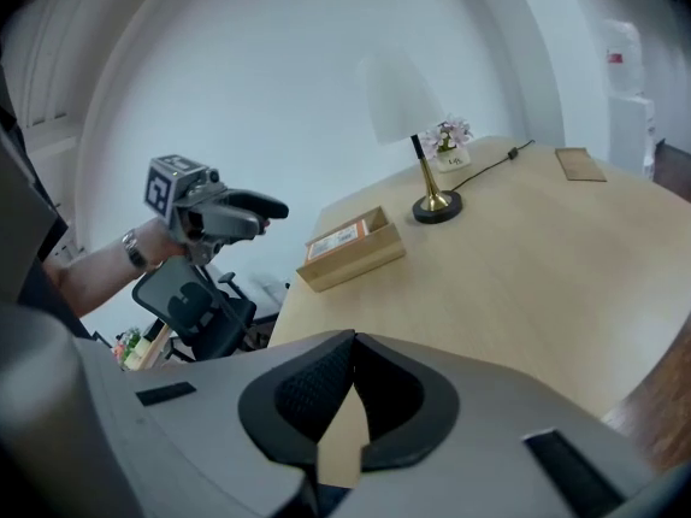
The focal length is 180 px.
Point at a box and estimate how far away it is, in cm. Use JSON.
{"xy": [355, 255], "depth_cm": 37.5}
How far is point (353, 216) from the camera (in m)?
0.706
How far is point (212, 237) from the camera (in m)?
0.213
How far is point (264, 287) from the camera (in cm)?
135.8
